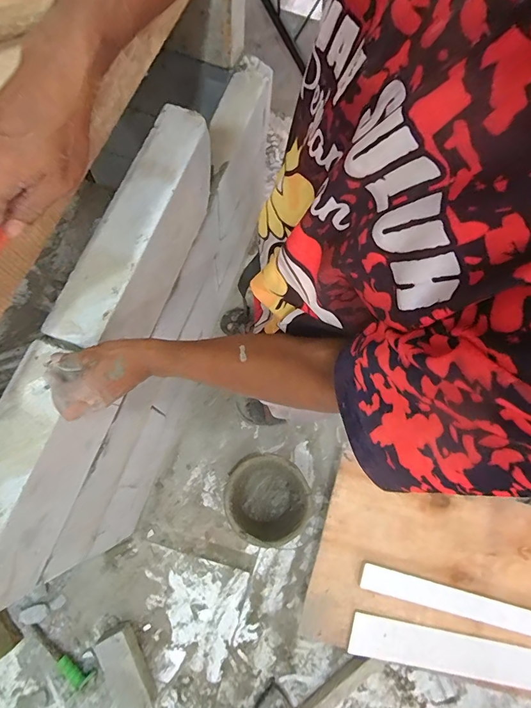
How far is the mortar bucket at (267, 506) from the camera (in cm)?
114.7
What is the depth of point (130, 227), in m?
0.599
